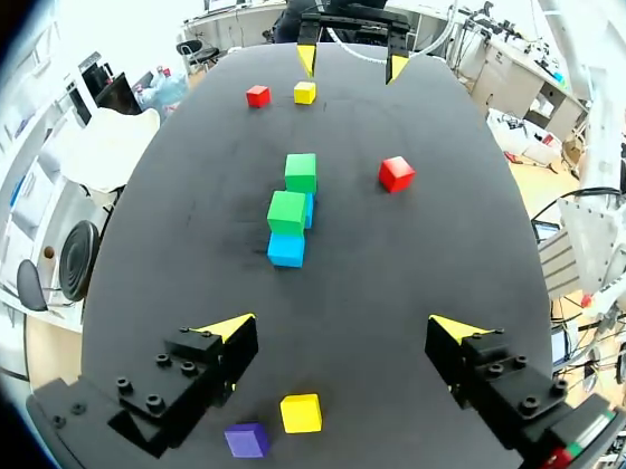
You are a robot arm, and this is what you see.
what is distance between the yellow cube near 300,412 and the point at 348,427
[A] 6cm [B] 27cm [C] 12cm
[A] 6cm
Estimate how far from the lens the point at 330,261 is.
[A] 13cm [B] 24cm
[B] 24cm
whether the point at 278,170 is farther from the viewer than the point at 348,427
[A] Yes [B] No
[A] Yes
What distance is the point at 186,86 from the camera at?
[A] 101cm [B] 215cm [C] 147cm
[C] 147cm
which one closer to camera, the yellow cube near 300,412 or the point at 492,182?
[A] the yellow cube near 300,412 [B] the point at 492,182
[A] the yellow cube near 300,412
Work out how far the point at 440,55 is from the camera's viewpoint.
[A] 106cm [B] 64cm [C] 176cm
[C] 176cm
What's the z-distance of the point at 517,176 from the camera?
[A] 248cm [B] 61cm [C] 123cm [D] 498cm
[C] 123cm
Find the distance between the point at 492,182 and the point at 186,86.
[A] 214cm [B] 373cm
[A] 214cm
